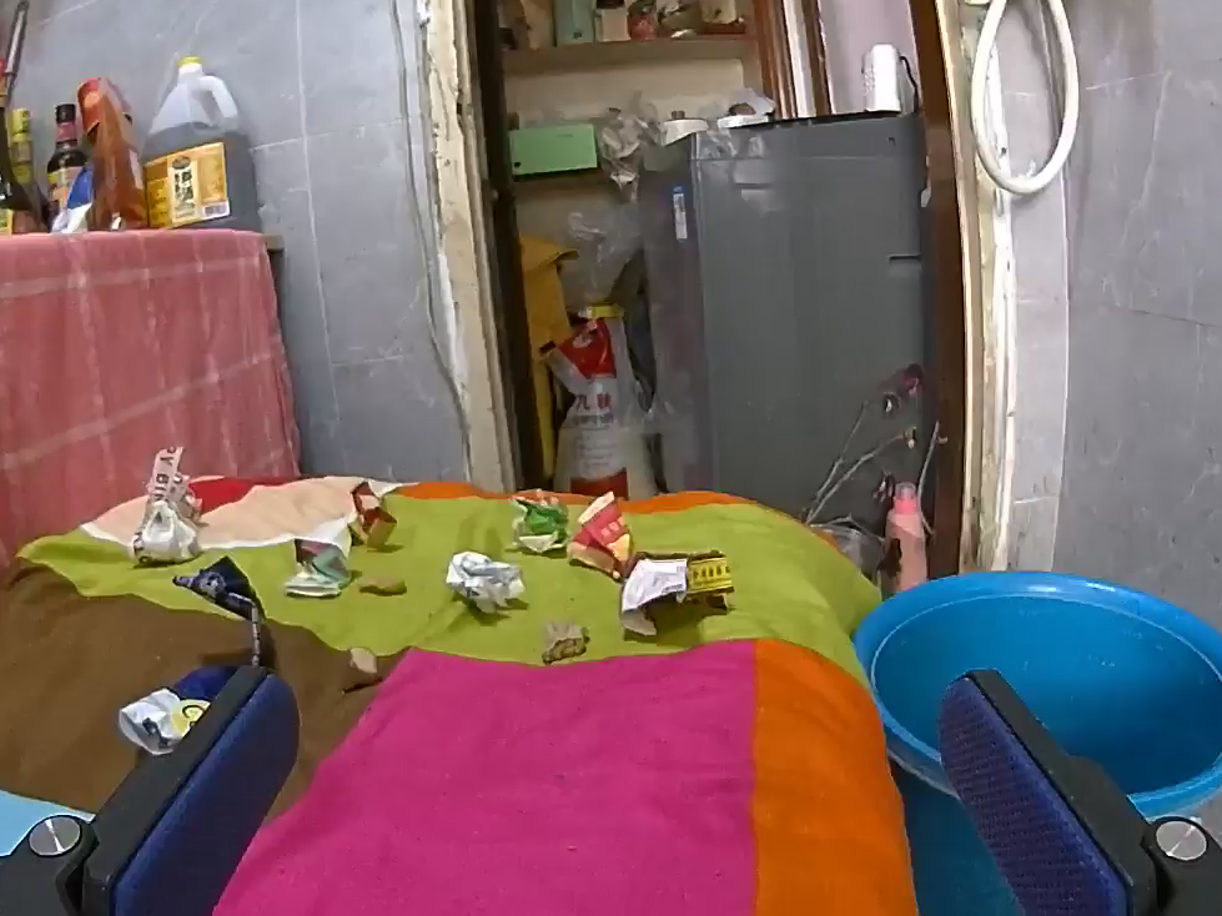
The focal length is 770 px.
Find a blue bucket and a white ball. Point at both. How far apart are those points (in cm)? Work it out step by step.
Blue bucket: pixel (1067, 693), depth ≈ 48.7 cm
White ball: pixel (483, 580), depth ≈ 41.7 cm
Gap in the image plane ≈ 43.3 cm
Depth gap = 48.7 - 41.7 = 7.0 cm
Total distance = √(gap in the image plane² + depth gap²) = √(43.3² + 7.0²) = 43.9 cm
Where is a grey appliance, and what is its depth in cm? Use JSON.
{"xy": [793, 293], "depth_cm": 131.7}
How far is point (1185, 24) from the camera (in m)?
0.57
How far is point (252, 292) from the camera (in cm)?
77.3
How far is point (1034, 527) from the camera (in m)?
1.04
